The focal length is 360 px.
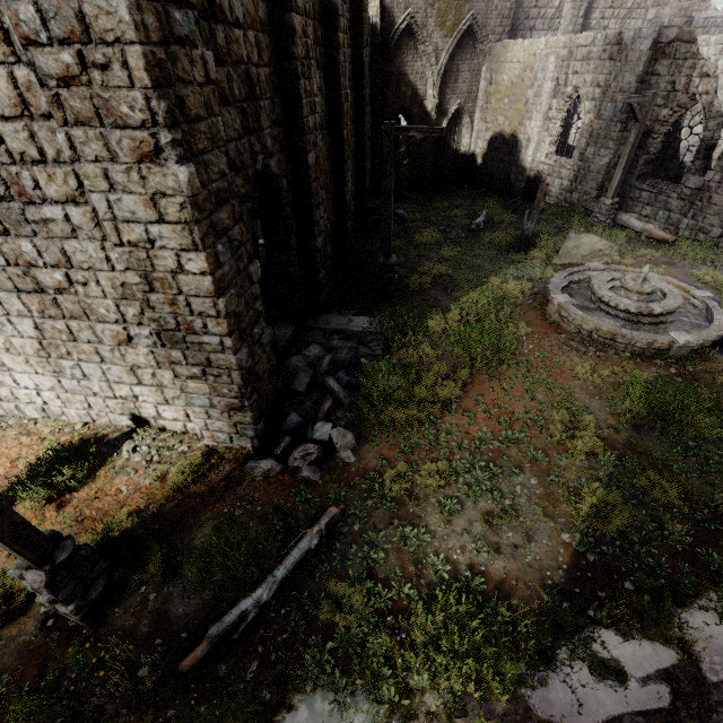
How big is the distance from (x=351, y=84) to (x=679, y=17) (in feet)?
85.1

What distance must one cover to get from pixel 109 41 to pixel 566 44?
2151cm

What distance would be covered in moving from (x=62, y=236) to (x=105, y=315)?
131 cm

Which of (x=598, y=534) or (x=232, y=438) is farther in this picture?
(x=232, y=438)

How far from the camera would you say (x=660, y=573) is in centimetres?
511

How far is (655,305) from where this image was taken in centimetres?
903

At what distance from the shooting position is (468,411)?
7.57 m

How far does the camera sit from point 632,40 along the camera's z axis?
14148 mm

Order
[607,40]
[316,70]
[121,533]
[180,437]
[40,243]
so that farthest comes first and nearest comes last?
[607,40]
[316,70]
[180,437]
[121,533]
[40,243]

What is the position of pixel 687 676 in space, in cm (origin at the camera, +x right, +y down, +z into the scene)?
(377, 364, 418)

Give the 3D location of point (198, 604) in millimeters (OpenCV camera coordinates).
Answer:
(-2311, 3446, 5117)

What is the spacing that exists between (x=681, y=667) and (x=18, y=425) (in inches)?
484

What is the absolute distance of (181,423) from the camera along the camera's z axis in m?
7.50

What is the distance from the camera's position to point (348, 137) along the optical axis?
12.5m

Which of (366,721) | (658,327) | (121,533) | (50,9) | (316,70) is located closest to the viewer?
(50,9)

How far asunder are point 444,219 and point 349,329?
37.9ft

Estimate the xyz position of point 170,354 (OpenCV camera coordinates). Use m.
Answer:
(-3.11, -0.12, 5.87)

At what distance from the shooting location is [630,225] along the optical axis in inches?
584

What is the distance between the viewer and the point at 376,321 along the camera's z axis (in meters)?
10.3

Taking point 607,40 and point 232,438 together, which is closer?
point 232,438

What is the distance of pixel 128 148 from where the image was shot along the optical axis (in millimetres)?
3961

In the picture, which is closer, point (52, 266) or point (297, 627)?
point (297, 627)

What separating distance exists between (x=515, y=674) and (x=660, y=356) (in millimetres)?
7594
